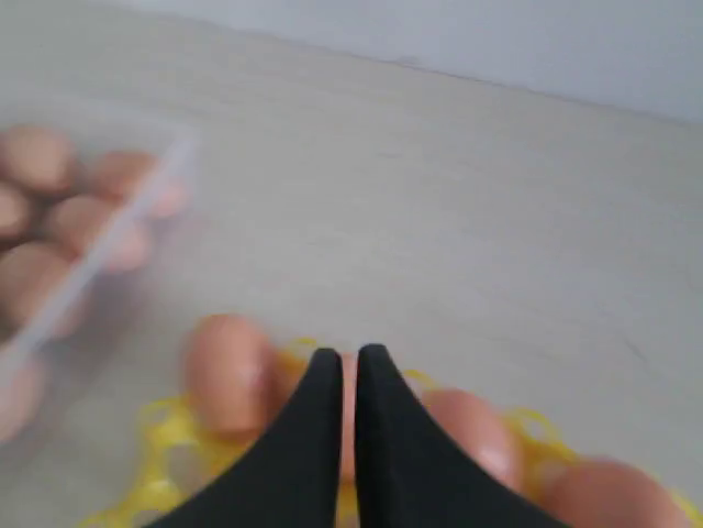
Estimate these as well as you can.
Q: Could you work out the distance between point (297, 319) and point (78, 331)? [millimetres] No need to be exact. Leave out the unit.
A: 117
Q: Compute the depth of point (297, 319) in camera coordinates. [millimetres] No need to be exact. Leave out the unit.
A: 308
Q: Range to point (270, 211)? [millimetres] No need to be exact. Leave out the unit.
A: 363
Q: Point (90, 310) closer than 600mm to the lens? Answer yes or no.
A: yes
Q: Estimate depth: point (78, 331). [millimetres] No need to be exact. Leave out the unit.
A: 294
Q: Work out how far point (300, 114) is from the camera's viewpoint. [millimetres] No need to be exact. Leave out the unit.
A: 435
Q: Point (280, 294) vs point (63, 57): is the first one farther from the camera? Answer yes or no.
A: no
